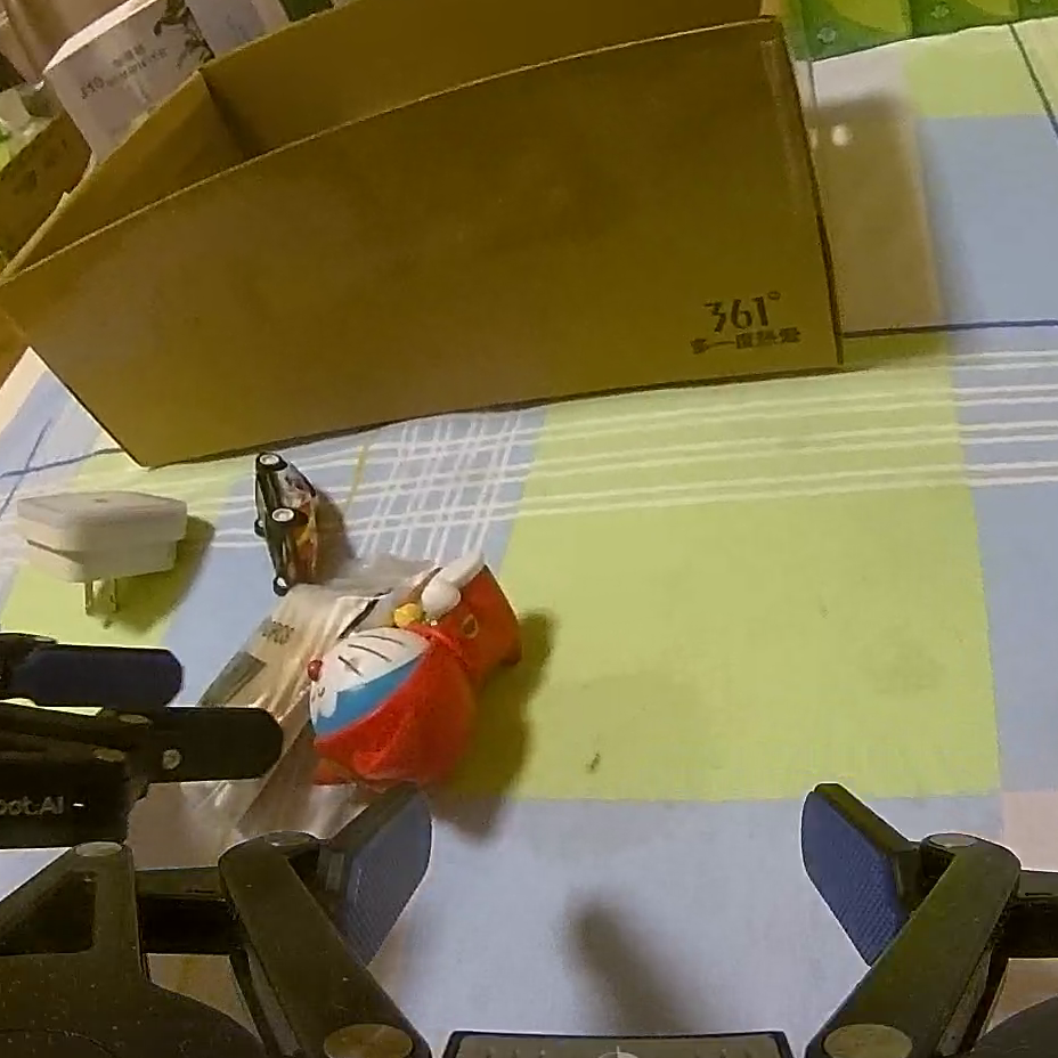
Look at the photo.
> Identify the smaller object in real life: the red Doraemon toy or the cardboard box at (x=527, y=170).
red Doraemon toy
> To reach the cardboard box at (x=527, y=170) in this image, which way should the red Doraemon toy go vertically?
up
